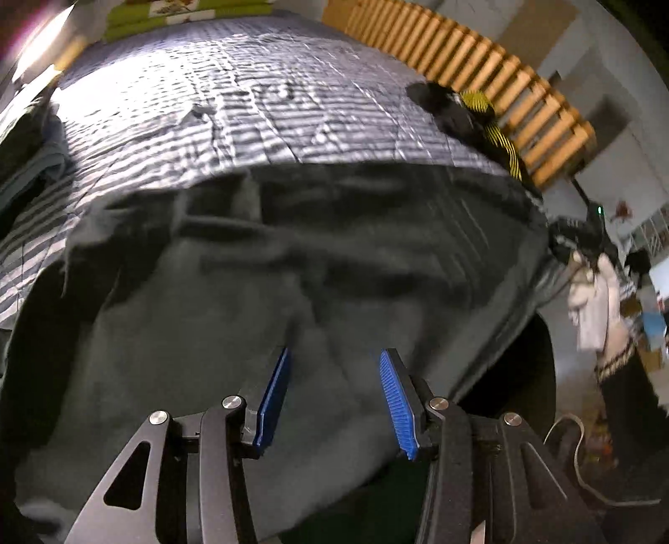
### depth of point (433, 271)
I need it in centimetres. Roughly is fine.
27 cm.

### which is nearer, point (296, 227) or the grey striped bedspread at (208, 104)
Point (296, 227).

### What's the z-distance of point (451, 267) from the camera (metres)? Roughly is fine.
0.28 m.

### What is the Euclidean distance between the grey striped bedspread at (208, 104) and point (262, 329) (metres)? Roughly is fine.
0.35 m.

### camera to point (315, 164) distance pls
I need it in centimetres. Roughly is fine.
28 cm.

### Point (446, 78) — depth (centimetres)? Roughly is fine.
63 cm.

